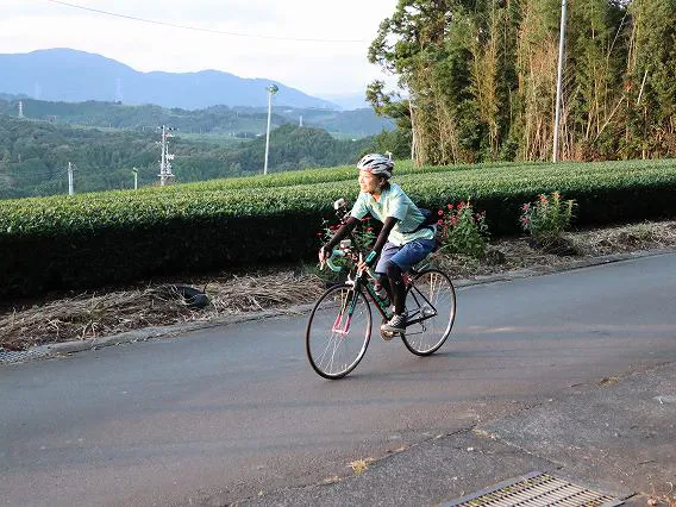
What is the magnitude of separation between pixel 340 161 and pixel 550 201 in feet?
172

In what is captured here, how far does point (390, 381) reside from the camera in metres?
5.53

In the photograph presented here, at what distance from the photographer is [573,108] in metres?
29.9

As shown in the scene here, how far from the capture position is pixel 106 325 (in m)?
6.72

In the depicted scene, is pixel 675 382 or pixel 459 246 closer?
pixel 675 382

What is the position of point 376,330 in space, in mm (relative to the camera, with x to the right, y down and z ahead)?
(357, 709, 6881)

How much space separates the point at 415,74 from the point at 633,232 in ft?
89.2

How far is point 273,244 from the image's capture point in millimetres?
9159

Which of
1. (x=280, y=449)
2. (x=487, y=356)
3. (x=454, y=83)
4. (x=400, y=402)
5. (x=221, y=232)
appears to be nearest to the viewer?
(x=280, y=449)

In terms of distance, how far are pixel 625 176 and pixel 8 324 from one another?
38.1 feet

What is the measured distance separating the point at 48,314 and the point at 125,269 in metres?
1.41

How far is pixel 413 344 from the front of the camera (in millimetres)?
6160

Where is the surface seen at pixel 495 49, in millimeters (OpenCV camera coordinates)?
(7023, -9091, 33202)

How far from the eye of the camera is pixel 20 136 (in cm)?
5597

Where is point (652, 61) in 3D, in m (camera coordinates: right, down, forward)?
(11.09, -6.77, 26.29)

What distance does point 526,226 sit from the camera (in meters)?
11.1

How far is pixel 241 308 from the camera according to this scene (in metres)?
7.49

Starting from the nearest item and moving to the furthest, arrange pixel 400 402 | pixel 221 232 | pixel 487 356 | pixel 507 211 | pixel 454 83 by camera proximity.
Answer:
pixel 400 402 < pixel 487 356 < pixel 221 232 < pixel 507 211 < pixel 454 83

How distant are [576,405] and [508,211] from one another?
7.09 m

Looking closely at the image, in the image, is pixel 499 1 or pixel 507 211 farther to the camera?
pixel 499 1

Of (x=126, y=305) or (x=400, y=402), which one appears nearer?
(x=400, y=402)

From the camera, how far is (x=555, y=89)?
30.4 meters

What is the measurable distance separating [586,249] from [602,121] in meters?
19.8
